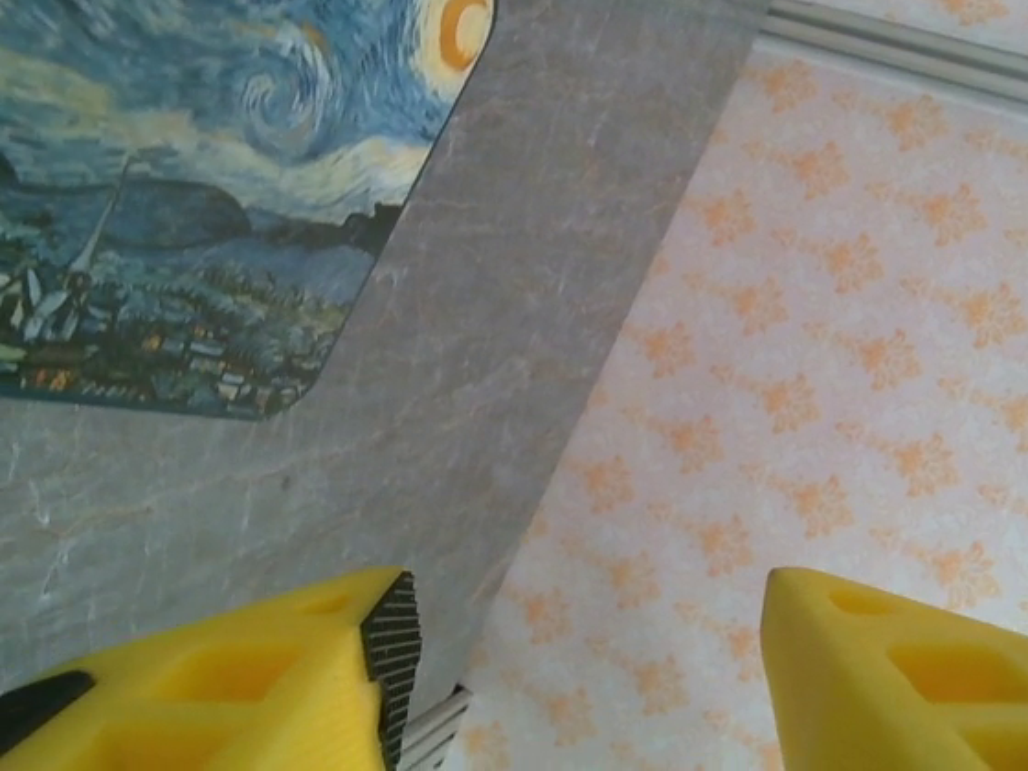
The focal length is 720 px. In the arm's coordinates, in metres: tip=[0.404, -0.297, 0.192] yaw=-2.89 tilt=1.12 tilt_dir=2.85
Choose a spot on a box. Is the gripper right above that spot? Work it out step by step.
Box: pixel (201, 149)
Going straight down, the gripper lands at: (85, 307)
Offset right in the picture: about 0.033 m
Offset up in the picture: about 0.012 m
Picture right, in the arm's axes = (cos(yaw), sin(yaw)) = (cos(-2.89), sin(-2.89)) = (-0.969, -0.249)
Picture up, in the arm's axes = (-sin(yaw), cos(yaw)) = (0.249, -0.969)
Move = offset right * picture right + offset up * picture up = 0.033 * (-0.969, -0.249) + 0.012 * (0.249, -0.969) = (-0.029, -0.020) m
New position = tip + move = (0.404, -0.297) + (-0.029, -0.020) = (0.375, -0.317) m
Distance to move = sqrt((-0.029)^2 + (-0.020)^2) = 0.035 m
Lined up (within 0.02 m)? 0.035 >= 0.02, so no
